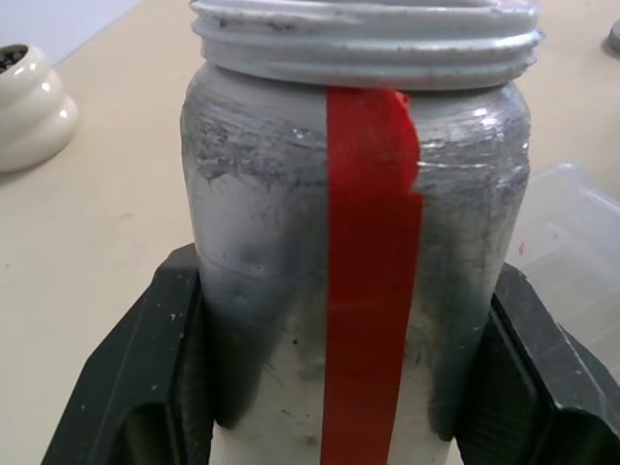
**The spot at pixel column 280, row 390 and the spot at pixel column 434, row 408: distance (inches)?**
0.9 inches.

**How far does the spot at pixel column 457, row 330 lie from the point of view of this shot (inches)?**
2.6 inches.

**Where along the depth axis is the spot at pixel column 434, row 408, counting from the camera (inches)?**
2.8 inches.

